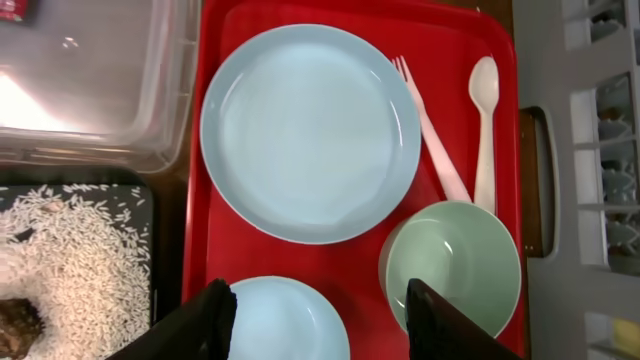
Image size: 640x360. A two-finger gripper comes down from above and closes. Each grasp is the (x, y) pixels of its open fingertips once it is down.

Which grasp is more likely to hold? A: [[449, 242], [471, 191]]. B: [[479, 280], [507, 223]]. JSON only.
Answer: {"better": "A", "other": "slips"}

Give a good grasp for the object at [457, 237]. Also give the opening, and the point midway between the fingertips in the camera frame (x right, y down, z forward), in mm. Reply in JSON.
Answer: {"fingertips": [[455, 251], [486, 198]], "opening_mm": 58, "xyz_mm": [135, 39, 290]}

